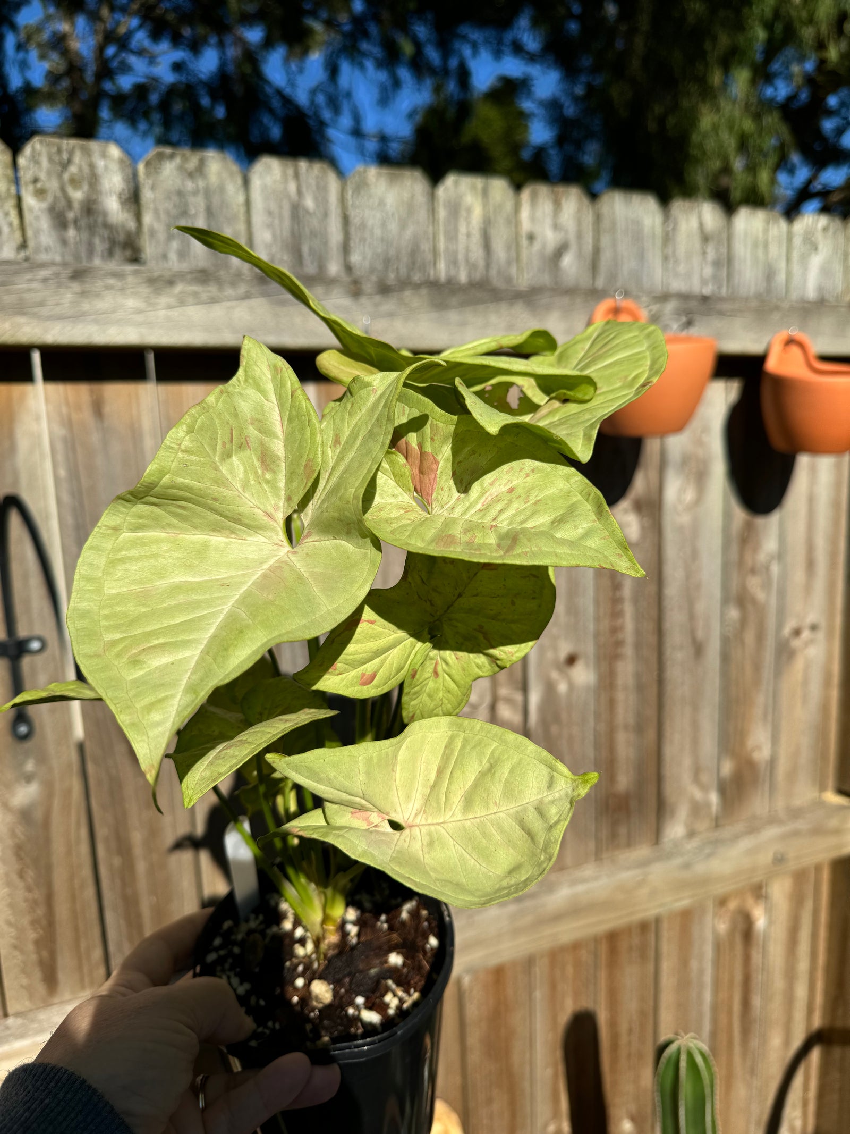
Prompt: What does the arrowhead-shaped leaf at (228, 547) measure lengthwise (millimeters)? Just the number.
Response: 161

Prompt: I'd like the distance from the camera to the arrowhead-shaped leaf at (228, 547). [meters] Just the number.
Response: 0.361

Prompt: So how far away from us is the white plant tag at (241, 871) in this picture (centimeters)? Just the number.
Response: 52.4

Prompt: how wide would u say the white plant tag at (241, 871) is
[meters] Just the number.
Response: 0.015

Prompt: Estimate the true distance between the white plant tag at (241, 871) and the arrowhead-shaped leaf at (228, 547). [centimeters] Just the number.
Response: 24.7

